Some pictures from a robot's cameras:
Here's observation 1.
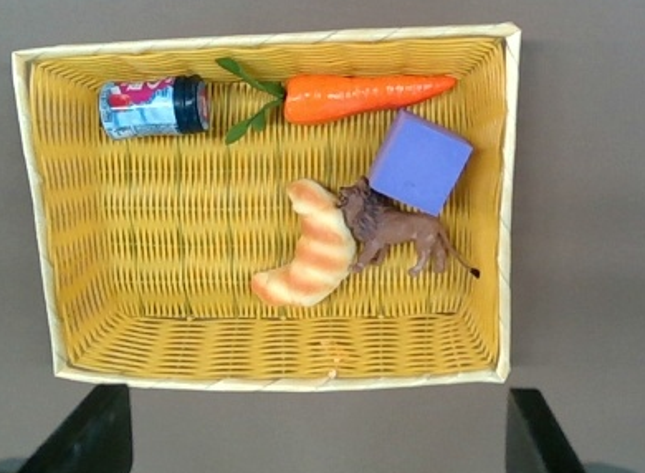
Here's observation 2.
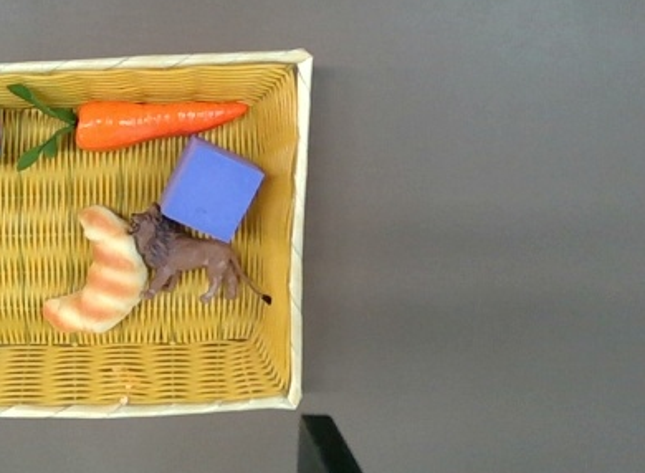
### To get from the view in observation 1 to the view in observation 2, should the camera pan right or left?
right

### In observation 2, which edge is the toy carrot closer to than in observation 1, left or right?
left

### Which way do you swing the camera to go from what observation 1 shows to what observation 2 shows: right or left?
right

